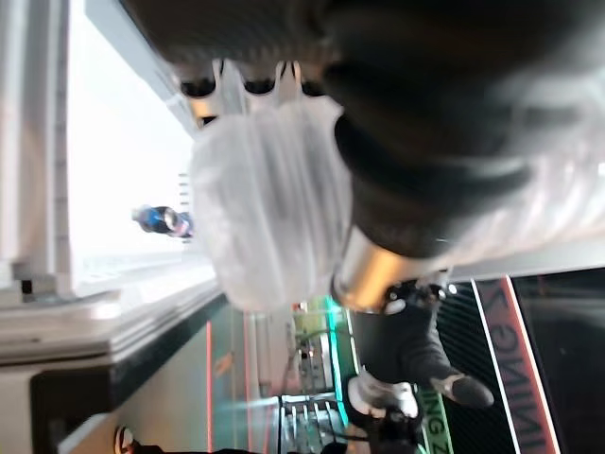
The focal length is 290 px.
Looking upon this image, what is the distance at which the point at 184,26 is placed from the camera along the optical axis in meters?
0.06

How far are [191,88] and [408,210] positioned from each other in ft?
0.29

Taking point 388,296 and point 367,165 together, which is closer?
point 367,165

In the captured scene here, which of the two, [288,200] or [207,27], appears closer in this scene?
[207,27]

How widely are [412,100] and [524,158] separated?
32 mm

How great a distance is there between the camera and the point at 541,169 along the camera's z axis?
0.09 meters

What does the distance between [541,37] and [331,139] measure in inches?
2.45

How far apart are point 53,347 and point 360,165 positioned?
184 millimetres

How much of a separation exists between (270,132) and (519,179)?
0.267 ft

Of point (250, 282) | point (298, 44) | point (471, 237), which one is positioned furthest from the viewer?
point (250, 282)

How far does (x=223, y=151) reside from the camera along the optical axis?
11.2 centimetres

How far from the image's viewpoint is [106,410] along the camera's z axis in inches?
5.59

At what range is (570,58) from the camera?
48mm

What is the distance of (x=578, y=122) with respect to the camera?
7.0 cm

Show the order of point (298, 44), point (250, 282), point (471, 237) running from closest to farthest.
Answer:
point (298, 44)
point (471, 237)
point (250, 282)

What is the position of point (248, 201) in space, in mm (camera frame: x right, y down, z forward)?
(-25, -17, 119)

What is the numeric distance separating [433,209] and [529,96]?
0.03m

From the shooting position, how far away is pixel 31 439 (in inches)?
5.18

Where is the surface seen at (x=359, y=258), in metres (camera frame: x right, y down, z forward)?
(0.018, 0.005, 0.108)

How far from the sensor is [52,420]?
136 mm

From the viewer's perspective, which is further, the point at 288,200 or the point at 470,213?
the point at 288,200

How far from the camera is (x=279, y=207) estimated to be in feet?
0.39

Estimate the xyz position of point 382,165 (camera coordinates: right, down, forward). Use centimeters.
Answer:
(1.7, -1.8, 6.9)
